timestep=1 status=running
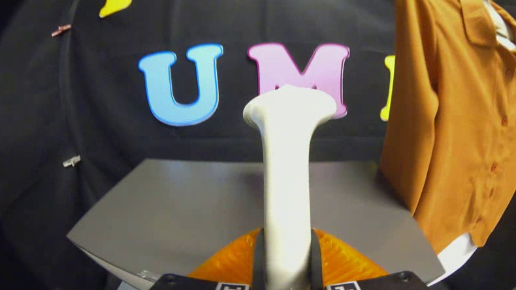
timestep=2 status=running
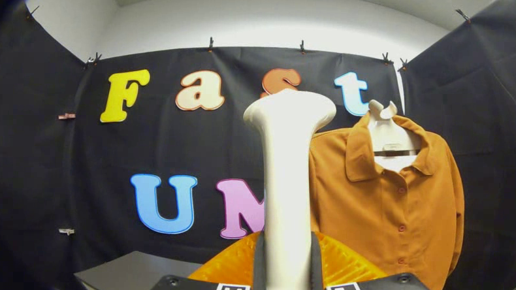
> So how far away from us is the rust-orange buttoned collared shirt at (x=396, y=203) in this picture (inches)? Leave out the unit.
13.5
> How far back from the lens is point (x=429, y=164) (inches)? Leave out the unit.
13.8
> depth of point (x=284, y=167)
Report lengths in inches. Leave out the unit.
5.5
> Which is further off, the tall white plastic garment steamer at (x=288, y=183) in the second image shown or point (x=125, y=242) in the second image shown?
point (x=125, y=242) in the second image shown
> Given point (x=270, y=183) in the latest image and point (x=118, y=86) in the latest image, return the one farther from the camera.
point (x=118, y=86) in the latest image
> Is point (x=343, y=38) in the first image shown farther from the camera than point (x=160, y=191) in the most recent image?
No.
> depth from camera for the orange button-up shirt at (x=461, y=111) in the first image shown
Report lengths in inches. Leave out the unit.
7.1
